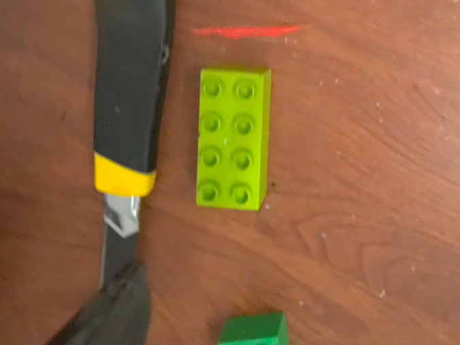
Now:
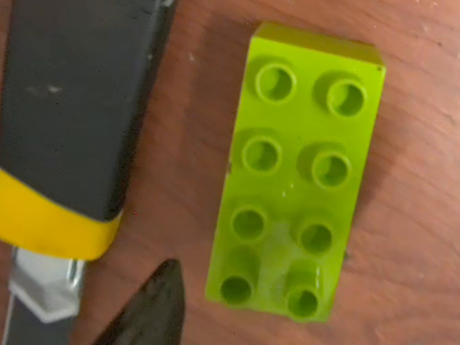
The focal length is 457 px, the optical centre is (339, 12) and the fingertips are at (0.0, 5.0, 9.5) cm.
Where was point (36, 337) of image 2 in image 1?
[119, 247]
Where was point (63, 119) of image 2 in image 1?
[122, 124]
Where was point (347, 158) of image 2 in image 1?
[252, 119]
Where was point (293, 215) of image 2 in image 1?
[231, 152]
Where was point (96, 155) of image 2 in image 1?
[139, 139]
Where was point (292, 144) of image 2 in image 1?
[225, 117]
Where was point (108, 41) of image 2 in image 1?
[139, 84]
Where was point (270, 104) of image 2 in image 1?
[211, 99]
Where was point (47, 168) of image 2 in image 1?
[117, 149]
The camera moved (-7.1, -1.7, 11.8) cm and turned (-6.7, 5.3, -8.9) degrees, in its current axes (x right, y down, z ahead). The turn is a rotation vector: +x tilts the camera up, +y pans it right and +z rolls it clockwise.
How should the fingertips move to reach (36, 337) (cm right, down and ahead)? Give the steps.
Same point in image 1: (119, 247)
Lens distortion: small
Without the rotation = (119, 247) rotated by (6.7, -5.3, 8.9) degrees = (46, 154)
Parallax in y = 154 - 337 = -183 px
Pixels from centre = 154 - 12 = 142 px
Depth = (focal length · move down - pixels from centre · move ahead) / parallax = (457 · (-1.7) - 142 · 11.8) / (-183) = (-776.9 - 1675.6) / (-183) = -2452.5 / (-183) = 13.4 cm
Right of the camera ≈ -8.9 cm
Down from the camera ≈ 8.9 cm
From the fingertips = (right, down, depth) - fingertips = (-8.9, 8.9, 13.4) - (0.0, 5.0, 9.5) = (-8.9, 3.9, 3.9) cm
Between the fingers? no
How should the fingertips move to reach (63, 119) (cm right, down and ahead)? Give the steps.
Same point in image 1: (122, 124)
Lens distortion: small, but non-square pixels can throw off triangulation
Estimated depth ≈ 11.2 cm
Right of the camera = (x - centre x) · depth / focal length = (63 - 339) · 11.2 / 457 = -6.8 cm
Down from the camera = (y - centre y) · depth / focal length = (119 - 12) · 11.2 / 457 = 2.6 cm
From the fingertips = (right, down, depth) - fingertips = (-6.8, 2.6, 11.2) - (0.0, 5.0, 9.5) = (-6.8, -2.4, 1.7) cm
Between the fingers? no
